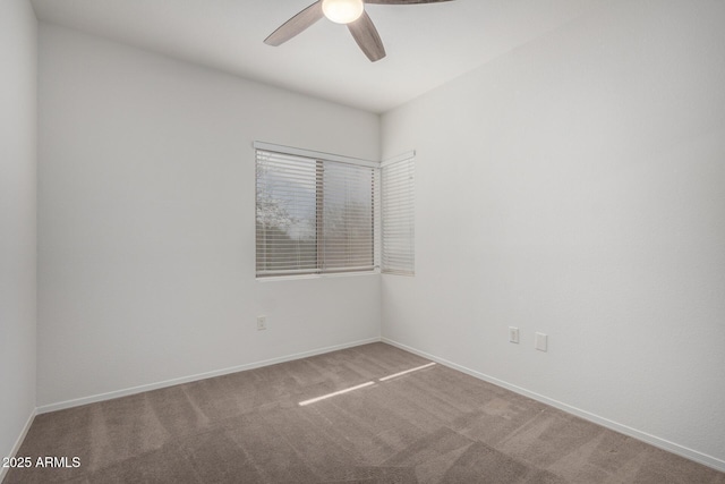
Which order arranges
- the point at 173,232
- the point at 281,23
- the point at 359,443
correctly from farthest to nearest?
the point at 173,232
the point at 281,23
the point at 359,443

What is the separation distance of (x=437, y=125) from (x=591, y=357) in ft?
7.55

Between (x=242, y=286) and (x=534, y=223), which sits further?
(x=242, y=286)

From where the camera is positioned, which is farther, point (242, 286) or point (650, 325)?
point (242, 286)

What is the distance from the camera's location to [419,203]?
143 inches

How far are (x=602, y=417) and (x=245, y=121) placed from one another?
3524mm

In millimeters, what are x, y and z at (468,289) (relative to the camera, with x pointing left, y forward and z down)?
(-931, 3145, 418)

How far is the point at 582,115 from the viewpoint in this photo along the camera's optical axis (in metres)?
2.37

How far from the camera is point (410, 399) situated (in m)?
2.62

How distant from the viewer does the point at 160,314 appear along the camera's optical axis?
281 centimetres

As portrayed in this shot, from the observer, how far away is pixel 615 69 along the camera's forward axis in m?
2.21

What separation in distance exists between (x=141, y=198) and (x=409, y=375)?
8.50 feet

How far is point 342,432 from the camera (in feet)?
7.14

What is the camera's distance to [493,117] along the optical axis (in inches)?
115

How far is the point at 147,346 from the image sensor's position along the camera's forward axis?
276 centimetres

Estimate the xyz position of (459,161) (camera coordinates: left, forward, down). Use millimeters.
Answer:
(-874, 3229, -726)

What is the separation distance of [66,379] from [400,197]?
3.21 m

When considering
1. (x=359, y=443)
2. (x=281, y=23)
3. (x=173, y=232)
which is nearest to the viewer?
(x=359, y=443)

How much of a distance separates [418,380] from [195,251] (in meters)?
2.14

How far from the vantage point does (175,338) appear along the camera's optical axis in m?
2.88

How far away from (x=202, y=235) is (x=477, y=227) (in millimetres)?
2335

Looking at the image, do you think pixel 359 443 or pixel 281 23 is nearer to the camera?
pixel 359 443

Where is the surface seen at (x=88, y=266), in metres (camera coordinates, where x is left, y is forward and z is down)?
(1.94, 2.54, 0.18)
